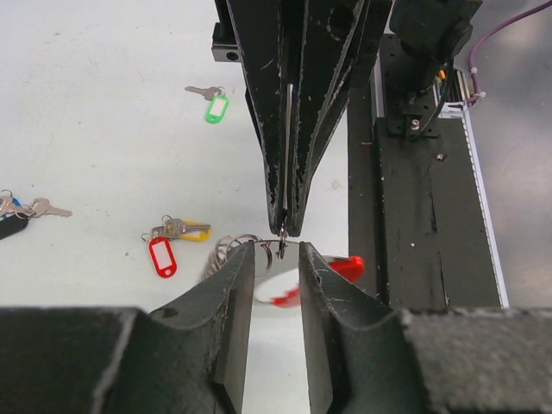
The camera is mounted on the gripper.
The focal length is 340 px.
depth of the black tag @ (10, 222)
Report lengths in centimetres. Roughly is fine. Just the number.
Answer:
38
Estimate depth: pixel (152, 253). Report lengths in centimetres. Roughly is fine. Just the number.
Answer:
37
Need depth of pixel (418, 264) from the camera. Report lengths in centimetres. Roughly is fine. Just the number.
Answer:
37
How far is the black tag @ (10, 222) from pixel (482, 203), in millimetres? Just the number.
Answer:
555
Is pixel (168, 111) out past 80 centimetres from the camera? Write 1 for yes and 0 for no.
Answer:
0
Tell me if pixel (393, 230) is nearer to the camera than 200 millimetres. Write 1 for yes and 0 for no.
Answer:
0
